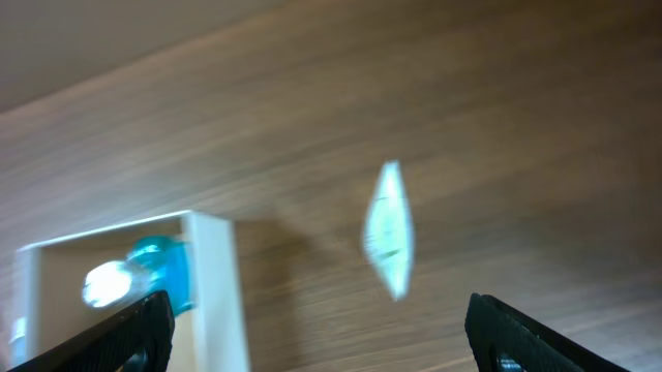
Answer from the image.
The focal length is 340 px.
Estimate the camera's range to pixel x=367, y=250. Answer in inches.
Somewhere near 15.5 in.
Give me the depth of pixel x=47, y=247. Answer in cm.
It's about 34.6 cm away.
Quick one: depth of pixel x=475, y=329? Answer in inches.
That's 3.6 in.
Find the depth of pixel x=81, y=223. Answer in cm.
I'd say 45.1 cm.
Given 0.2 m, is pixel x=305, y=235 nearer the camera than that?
No.
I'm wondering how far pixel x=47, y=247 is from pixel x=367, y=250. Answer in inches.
Around 13.5 in.
